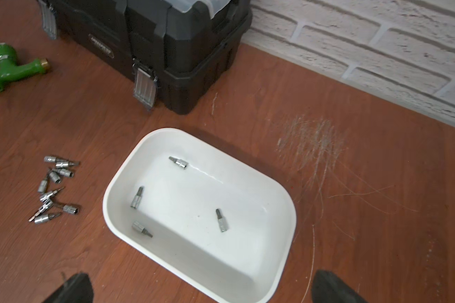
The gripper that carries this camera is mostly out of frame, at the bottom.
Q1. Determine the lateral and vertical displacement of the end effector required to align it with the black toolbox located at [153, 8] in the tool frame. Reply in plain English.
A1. The alignment correction needed for the black toolbox located at [153, 8] in the end effector's frame is 6.9 centimeters left and 11.0 centimeters up.

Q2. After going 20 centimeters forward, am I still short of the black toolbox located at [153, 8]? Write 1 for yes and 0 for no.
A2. 1

